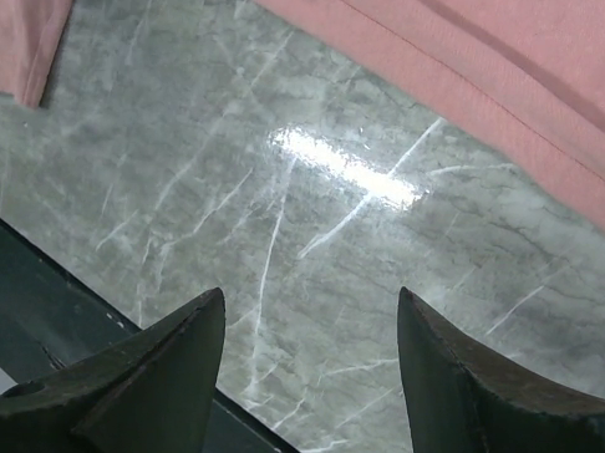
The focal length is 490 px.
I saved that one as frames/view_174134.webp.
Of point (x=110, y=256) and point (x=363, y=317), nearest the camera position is point (x=363, y=317).
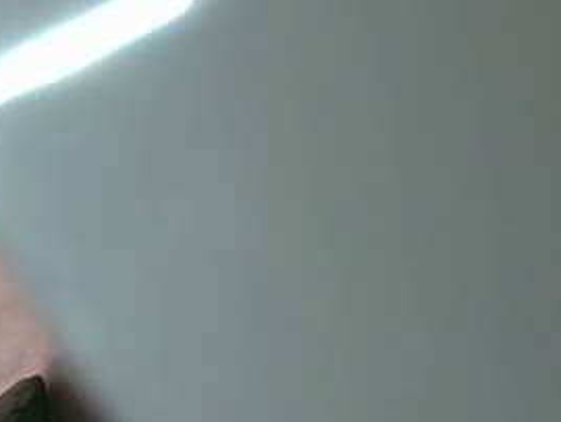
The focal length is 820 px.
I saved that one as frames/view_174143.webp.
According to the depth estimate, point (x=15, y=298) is 0.156 metres from the camera.
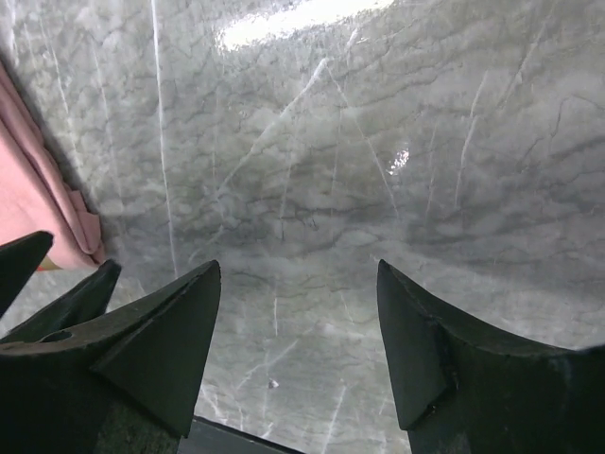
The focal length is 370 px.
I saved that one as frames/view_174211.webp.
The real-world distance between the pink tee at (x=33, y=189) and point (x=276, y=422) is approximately 0.232 metres.
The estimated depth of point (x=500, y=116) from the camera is 0.122 metres.
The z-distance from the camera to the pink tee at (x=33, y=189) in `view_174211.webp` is 0.233 metres.
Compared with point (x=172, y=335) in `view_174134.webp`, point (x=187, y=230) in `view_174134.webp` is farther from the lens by 0.171 metres.
